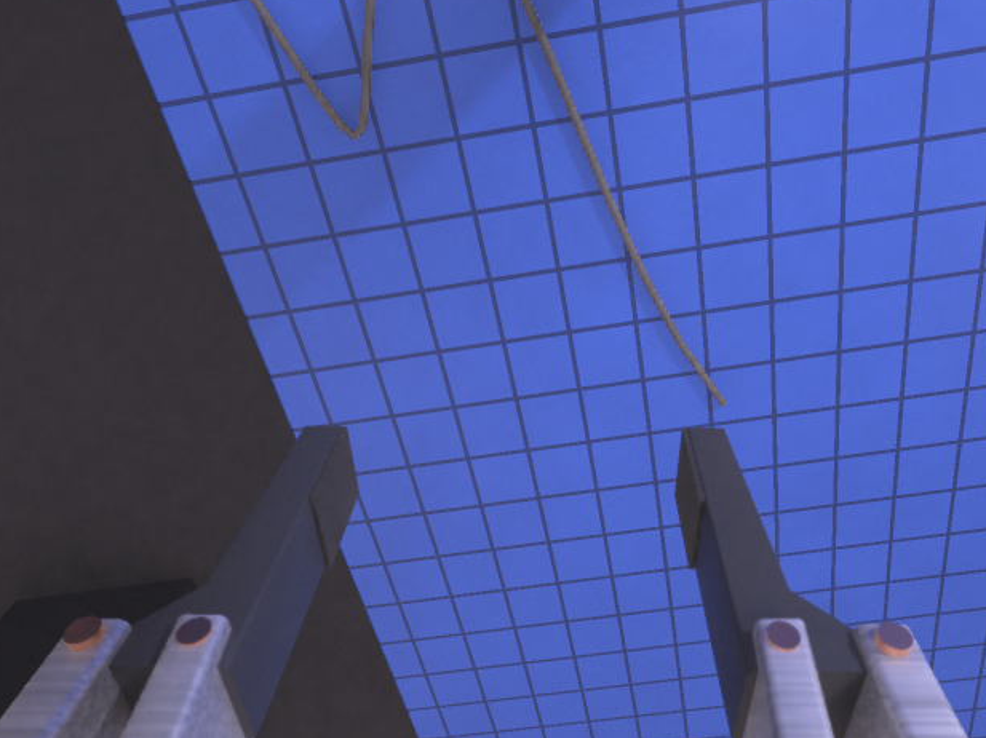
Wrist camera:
how far do the fingers have to go forward to get to the point at (627,130)
Answer in mm. Use a full sentence. Along where the gripper points, the separation between its tips and the point at (627,130) is 253 mm.
What is the Euclidean distance from the gripper fingertips to the point at (250,34)? Answer in mm. Use a full sentence. Right now, the point at (250,34) is 295 mm from the gripper tips.
I need to center on the point at (905,500). Shift left or right? Use a full sentence. The point at (905,500) lies to the gripper's right.
